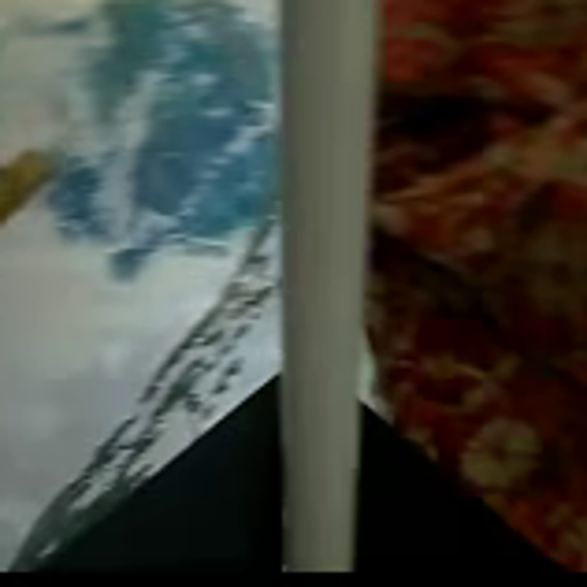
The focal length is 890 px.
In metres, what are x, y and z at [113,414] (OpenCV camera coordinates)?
(-0.101, 0.068, 0.502)

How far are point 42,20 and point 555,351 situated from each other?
0.333m

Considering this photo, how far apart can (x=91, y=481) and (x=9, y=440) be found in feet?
0.173

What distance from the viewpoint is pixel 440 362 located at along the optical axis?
0.467m

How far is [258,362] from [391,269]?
8.9 cm

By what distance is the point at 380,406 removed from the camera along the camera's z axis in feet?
1.572

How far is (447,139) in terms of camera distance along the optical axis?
453 millimetres

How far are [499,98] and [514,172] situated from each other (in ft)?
0.141

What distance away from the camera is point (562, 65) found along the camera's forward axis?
1.402ft

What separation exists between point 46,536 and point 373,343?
217mm

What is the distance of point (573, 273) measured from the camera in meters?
0.408

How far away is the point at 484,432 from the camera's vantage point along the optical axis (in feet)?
1.519

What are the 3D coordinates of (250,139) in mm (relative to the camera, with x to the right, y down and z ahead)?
(-24, -85, 490)

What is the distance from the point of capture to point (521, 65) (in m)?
0.435

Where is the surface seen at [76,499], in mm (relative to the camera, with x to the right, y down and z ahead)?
(-123, 117, 506)

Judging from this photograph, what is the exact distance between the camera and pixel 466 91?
0.450 meters

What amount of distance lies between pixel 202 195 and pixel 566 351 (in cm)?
20.9

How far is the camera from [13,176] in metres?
0.505
